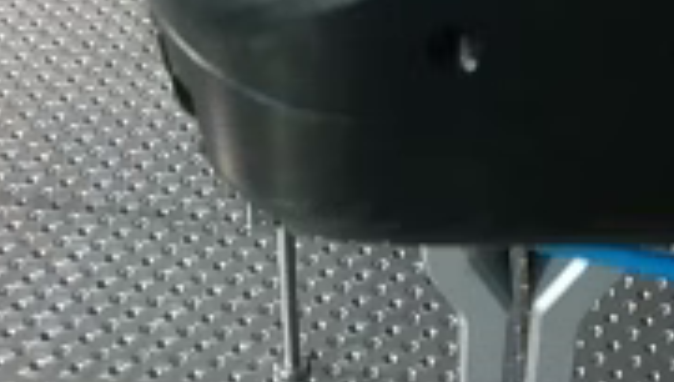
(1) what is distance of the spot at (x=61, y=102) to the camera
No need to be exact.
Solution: Estimated at 76 cm.
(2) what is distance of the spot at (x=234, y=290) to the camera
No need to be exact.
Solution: Estimated at 63 cm.
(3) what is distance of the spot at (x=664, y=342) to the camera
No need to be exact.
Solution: Estimated at 60 cm.
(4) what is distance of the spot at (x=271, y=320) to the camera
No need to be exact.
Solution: Estimated at 62 cm.
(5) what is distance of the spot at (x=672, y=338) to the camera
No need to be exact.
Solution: Estimated at 61 cm.
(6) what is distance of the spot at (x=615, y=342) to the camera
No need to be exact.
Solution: Estimated at 60 cm.
